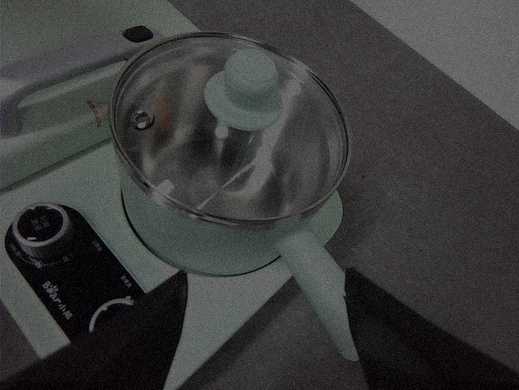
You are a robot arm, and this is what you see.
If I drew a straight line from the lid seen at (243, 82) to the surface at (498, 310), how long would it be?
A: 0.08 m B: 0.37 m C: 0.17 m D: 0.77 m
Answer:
B
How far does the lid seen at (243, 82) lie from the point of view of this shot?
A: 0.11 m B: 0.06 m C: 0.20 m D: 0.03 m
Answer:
C
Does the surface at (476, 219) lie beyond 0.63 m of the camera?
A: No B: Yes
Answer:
A
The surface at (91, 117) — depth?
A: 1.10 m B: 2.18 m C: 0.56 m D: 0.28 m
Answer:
D
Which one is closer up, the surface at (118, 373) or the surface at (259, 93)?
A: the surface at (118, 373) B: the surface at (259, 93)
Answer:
A
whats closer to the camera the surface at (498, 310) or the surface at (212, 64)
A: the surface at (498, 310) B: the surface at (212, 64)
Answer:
B
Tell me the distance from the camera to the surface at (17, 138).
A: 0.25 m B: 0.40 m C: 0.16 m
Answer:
A
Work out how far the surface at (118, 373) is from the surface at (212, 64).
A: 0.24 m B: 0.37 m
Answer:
A
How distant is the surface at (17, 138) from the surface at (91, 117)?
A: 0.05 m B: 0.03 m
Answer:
A
